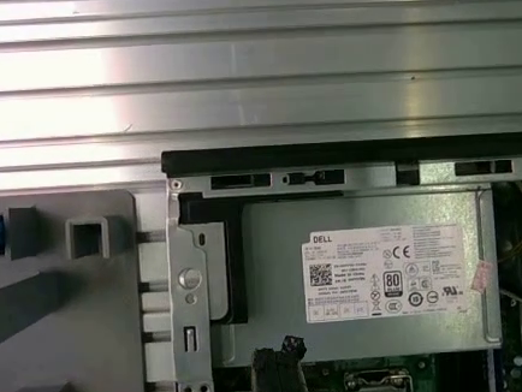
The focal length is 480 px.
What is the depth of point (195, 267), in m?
0.210
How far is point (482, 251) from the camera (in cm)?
22.5
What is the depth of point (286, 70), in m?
0.384
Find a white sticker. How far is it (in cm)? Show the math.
Location: (404, 269)
Edge pixels: (305, 278), (465, 266)
Span in the image = √((465 − 305)² + (278 − 266)²) = 160 px
Physical span ≈ 7.7 cm
Distance = focal length × physical span / span in the image = 480 × 7.7 / 160 = 23.1 cm
